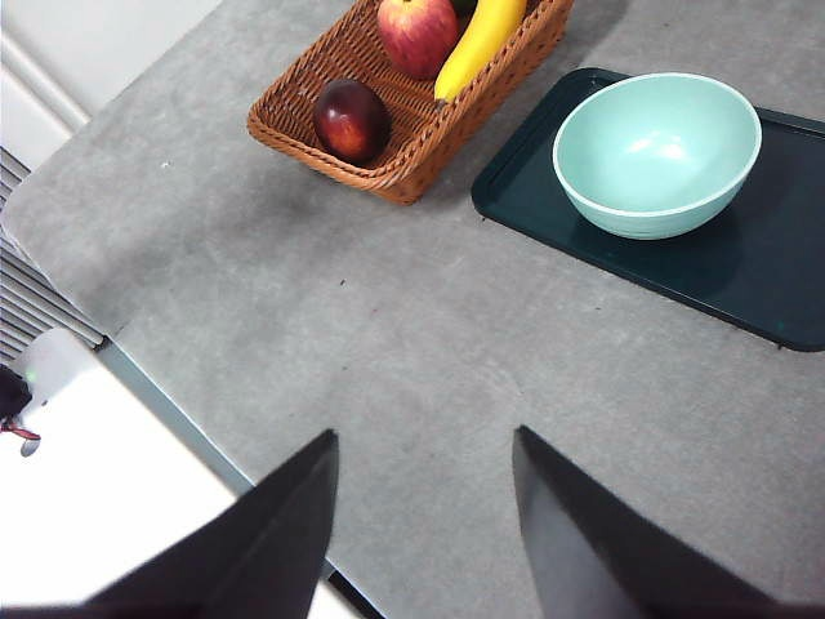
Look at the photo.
Left or right: where is the teal bowl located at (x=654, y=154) relative to the jaws? right
if the hand moves 0.5 m straight ahead, does it still fall short of the teal bowl no
Quick one: is the dark tray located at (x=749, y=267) leftward of the tool tip? no
